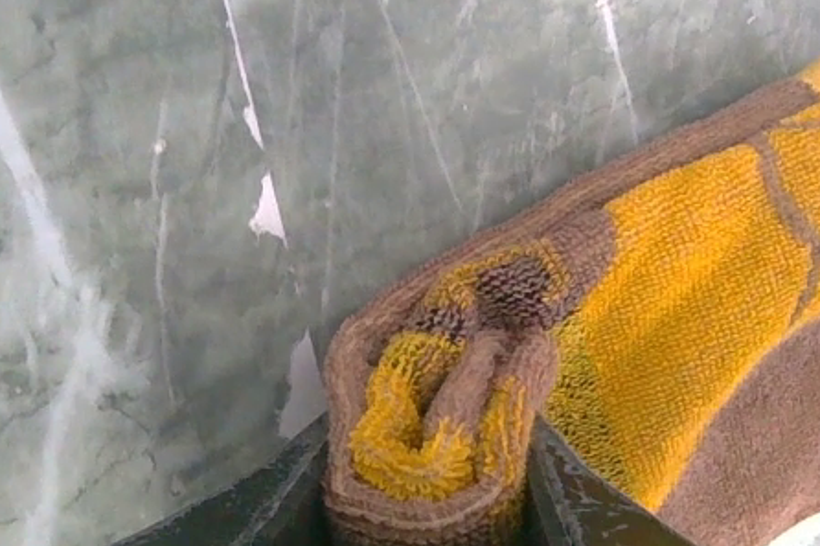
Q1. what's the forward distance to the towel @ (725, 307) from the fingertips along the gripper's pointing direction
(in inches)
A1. 0.9 in

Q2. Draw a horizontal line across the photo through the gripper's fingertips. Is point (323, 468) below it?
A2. Yes

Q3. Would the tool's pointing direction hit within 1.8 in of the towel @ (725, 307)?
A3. No

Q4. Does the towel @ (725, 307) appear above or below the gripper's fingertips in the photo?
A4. Above

